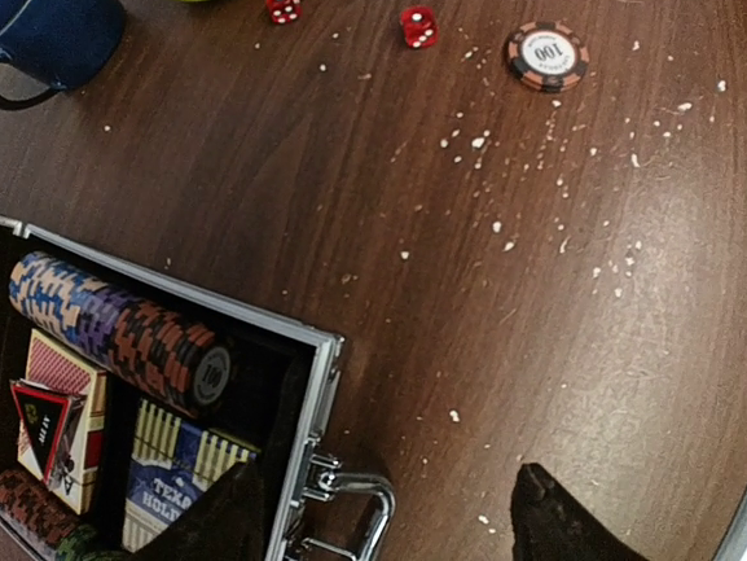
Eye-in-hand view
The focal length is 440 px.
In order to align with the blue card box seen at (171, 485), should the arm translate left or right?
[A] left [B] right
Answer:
[A] left
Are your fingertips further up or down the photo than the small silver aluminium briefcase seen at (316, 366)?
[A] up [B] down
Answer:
[B] down
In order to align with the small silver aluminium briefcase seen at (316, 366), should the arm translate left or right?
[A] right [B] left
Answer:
[B] left
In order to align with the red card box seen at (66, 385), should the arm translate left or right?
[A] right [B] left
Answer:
[B] left
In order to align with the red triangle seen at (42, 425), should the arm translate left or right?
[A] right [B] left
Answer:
[B] left
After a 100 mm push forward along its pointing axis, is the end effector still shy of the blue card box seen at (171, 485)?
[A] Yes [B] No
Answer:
[B] No
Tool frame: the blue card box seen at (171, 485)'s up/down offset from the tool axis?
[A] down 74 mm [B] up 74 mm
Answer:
[A] down 74 mm
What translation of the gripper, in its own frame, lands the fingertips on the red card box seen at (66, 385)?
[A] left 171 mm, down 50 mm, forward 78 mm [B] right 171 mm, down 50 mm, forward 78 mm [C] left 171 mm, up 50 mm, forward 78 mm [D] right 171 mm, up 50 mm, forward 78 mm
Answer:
[A] left 171 mm, down 50 mm, forward 78 mm
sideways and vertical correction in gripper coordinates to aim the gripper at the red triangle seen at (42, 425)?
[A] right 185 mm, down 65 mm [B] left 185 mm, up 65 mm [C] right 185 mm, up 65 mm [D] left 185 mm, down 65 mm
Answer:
[D] left 185 mm, down 65 mm
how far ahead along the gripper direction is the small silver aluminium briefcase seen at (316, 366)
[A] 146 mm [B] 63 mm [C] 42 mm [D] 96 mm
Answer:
[B] 63 mm
